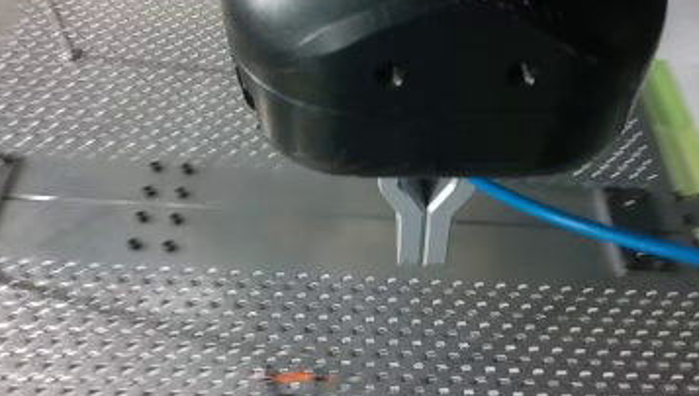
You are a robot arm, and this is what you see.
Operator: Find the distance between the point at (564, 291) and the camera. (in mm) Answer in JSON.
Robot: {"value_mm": 533}
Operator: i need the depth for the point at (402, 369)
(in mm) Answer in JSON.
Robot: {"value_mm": 481}
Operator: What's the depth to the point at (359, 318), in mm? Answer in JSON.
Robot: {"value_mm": 508}
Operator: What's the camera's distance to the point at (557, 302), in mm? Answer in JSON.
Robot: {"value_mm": 524}
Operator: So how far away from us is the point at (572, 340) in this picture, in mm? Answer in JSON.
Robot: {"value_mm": 503}
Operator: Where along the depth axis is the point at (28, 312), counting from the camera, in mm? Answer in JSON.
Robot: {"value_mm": 500}
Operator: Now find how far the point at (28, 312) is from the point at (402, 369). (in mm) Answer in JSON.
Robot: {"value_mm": 310}
